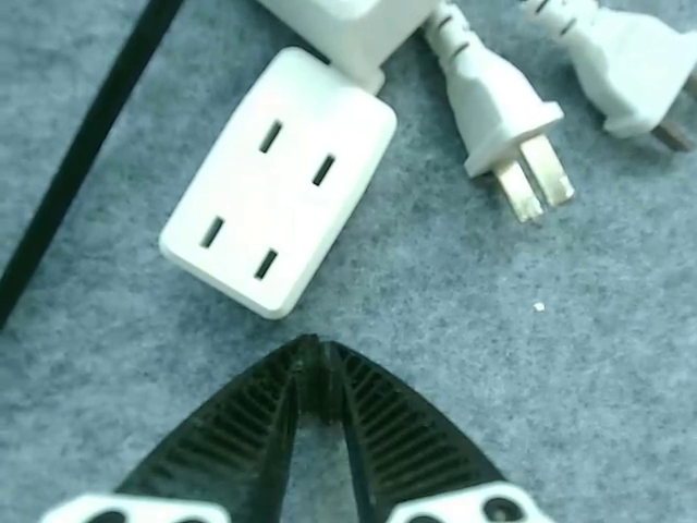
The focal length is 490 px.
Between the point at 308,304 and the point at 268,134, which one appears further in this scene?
the point at 308,304

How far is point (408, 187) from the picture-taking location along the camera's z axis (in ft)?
0.389

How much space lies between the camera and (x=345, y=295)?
0.119m

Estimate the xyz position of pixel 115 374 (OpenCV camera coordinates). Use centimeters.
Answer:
(-5.9, 2.7, 11.8)

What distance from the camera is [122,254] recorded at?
4.57 inches

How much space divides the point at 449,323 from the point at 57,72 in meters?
0.109

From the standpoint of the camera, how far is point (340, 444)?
12.0 cm

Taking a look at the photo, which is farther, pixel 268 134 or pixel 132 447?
pixel 132 447

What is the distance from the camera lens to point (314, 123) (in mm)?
98

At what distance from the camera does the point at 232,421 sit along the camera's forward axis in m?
0.093

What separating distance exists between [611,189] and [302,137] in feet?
0.253

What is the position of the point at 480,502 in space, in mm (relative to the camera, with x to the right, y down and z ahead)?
(18, 37, 75)

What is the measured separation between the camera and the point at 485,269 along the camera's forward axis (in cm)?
12.0

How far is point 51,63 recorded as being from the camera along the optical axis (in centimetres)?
11.2

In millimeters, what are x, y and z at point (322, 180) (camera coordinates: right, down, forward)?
(-8, -16, 99)

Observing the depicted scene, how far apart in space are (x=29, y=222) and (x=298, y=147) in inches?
2.68

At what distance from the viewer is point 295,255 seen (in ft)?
0.322

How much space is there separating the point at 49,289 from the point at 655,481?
15.6 centimetres

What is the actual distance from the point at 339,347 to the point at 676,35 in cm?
10.5

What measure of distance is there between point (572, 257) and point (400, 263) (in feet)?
0.140
